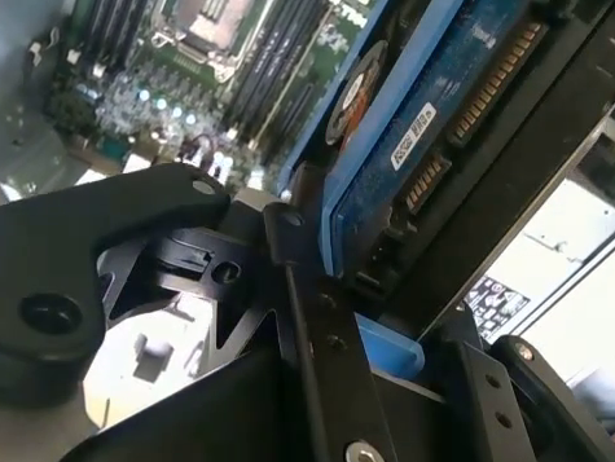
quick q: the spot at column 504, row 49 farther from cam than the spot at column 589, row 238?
no
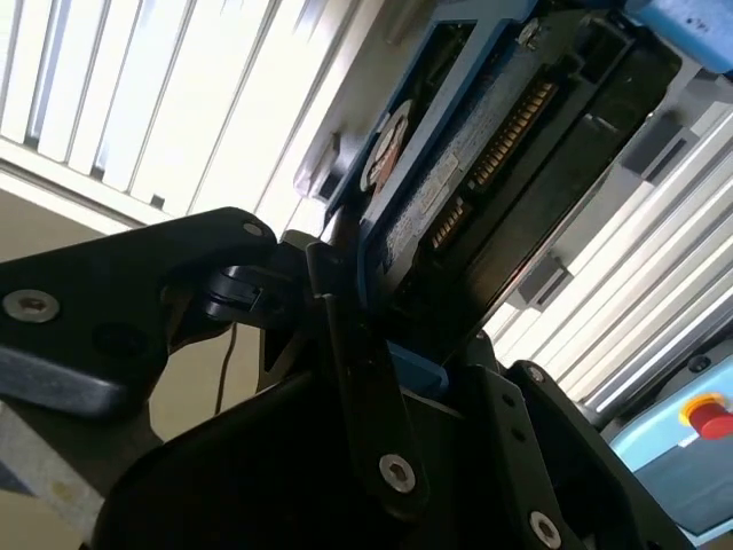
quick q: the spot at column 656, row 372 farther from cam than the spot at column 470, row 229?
yes
